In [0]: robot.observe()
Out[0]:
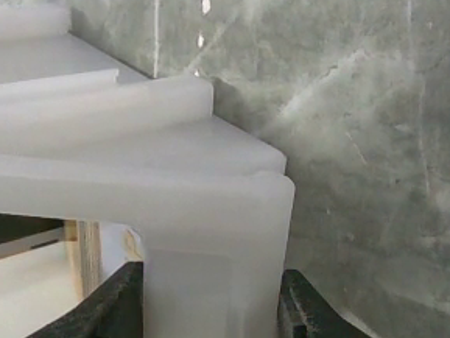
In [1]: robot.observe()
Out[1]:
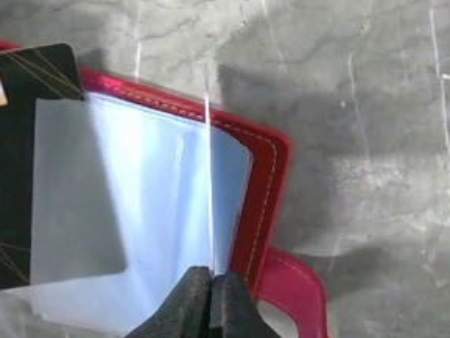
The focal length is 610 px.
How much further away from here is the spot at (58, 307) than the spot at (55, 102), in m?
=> Looks like 0.033 meters.
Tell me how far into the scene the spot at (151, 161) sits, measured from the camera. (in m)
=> 0.199 meters from the camera.
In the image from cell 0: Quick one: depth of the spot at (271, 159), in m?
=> 0.148 meters.
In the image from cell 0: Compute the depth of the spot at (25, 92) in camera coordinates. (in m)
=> Depth: 0.157 meters.
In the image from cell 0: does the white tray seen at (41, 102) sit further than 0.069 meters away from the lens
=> yes
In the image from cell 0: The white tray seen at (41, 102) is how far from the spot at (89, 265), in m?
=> Best guess: 0.079 meters.
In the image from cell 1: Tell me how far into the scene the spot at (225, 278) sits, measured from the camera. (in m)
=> Its depth is about 0.133 meters.
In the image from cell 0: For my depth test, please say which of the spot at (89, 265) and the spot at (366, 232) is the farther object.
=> The spot at (89, 265), by depth.
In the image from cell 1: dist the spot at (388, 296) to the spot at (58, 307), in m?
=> I'd say 0.121 meters.
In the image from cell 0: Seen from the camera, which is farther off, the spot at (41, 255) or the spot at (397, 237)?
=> The spot at (41, 255), I'd say.
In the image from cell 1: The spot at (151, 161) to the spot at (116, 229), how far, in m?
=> About 0.031 meters.
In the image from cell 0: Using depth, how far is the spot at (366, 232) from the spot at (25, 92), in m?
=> I'd say 0.091 meters.
